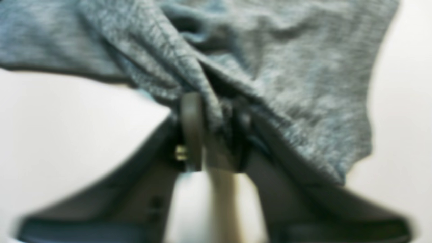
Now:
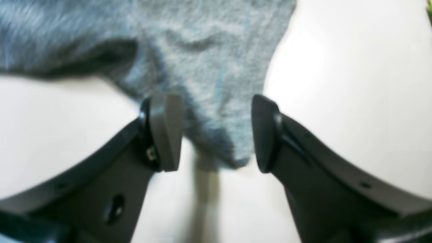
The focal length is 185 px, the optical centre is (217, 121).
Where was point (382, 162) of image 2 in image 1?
out of view
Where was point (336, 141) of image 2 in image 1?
out of view
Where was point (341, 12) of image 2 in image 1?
out of view
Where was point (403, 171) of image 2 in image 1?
out of view
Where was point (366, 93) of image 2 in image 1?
out of view
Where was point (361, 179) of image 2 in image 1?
on the gripper
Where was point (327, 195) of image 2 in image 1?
on the gripper
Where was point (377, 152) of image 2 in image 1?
out of view
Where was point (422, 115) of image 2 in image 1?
out of view
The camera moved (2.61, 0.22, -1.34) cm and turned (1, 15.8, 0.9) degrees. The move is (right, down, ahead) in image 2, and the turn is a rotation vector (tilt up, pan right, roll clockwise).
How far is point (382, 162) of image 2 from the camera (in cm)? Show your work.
Same point in image 1: out of view, so can't triangulate
Estimated depth ≈ 22.5 cm
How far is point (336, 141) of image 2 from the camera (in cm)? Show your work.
Same point in image 1: out of view, so can't triangulate
Estimated depth ≈ 19.9 cm
